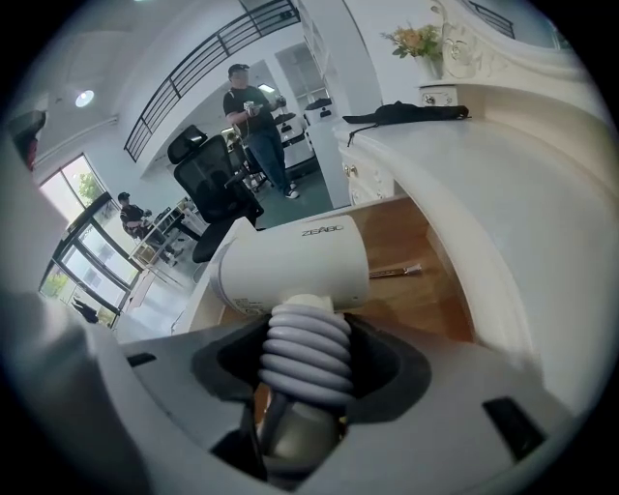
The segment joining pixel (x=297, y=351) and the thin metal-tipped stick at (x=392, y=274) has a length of 0.158 m.
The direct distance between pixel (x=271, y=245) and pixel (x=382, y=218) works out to 0.141 m.
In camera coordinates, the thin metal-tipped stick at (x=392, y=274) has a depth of 0.171 m.
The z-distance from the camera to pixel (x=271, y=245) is 0.098 m.
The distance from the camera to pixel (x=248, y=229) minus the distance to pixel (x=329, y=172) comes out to -0.927 m.
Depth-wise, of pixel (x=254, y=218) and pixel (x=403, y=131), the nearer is pixel (x=403, y=131).
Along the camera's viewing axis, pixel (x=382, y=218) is 0.167 m out.
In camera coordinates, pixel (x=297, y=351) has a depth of 0.063 m.
